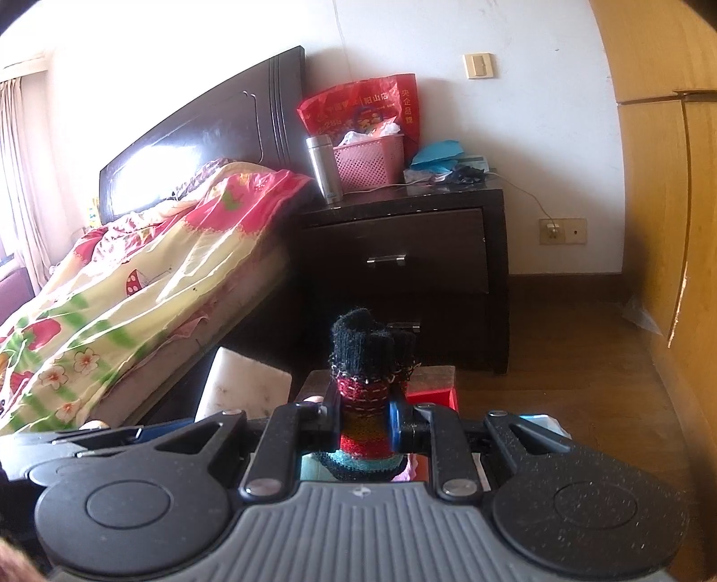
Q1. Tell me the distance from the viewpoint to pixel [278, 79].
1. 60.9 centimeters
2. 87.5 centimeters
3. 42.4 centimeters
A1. 2

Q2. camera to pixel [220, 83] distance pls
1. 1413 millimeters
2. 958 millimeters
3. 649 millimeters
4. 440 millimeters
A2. 2

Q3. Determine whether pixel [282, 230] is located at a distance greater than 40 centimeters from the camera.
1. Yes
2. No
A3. 1

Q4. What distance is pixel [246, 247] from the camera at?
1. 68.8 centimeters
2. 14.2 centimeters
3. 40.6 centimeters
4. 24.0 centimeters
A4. 1

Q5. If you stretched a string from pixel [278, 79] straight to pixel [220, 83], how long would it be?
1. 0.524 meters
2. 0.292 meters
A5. 2

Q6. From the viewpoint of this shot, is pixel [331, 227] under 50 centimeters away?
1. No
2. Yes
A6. 1

